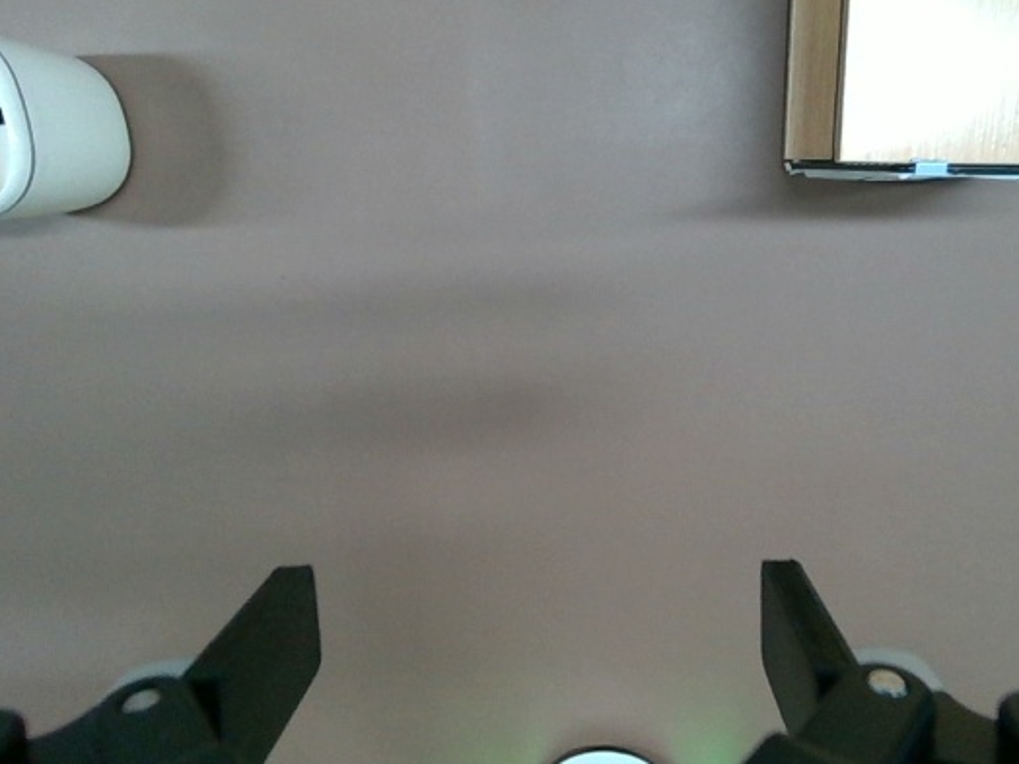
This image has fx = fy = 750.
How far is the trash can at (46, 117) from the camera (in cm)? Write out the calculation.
Real size ≈ 11.8 cm
Edge pixels: (46, 51), (46, 214)
Size in pixels = 214 − 51 = 163 px
Distance from the camera = focal length × real size / size in pixels = 750 × 11.8 / 163 = 54.3 cm
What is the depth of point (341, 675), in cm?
69.5
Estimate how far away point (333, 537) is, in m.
0.671
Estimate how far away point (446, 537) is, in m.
0.669
